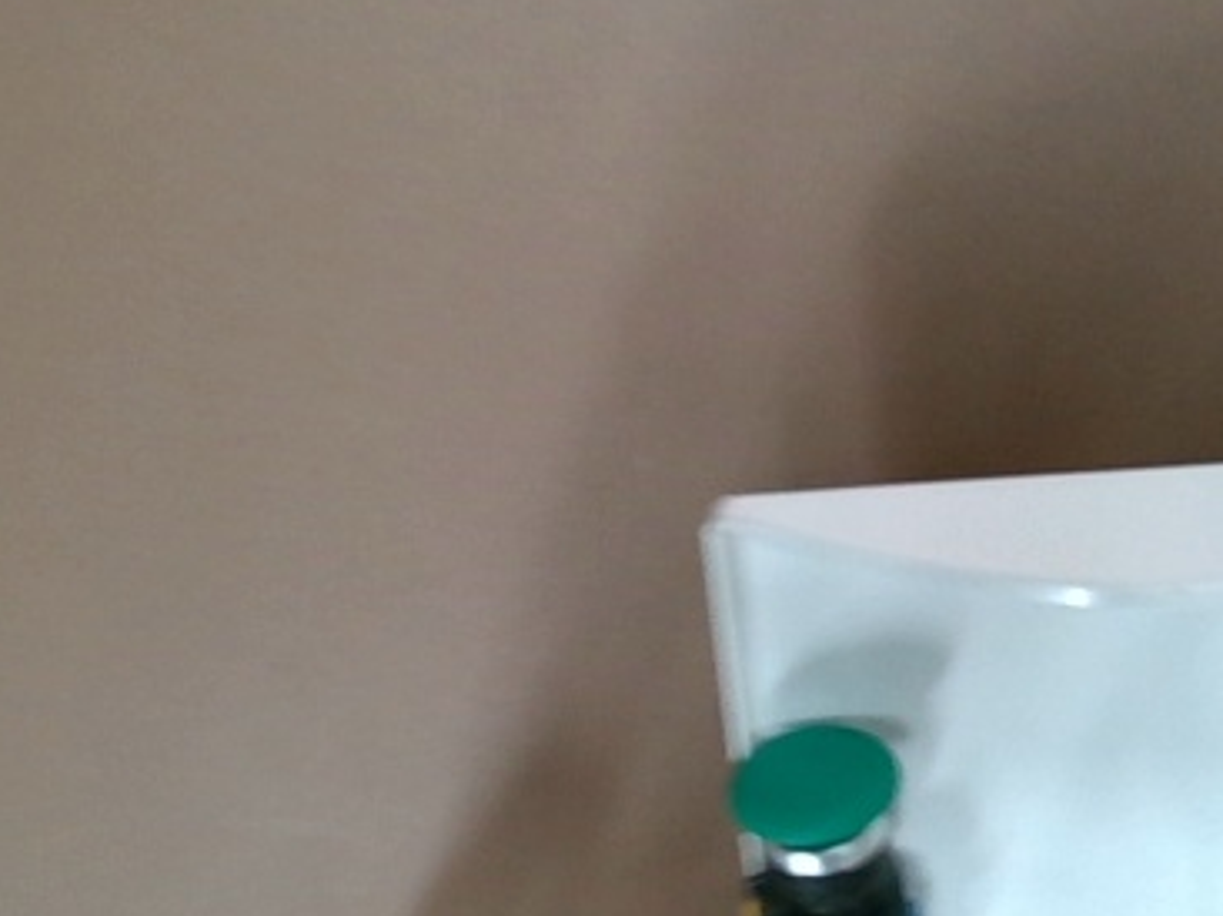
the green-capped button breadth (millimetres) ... 36
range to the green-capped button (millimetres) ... 288
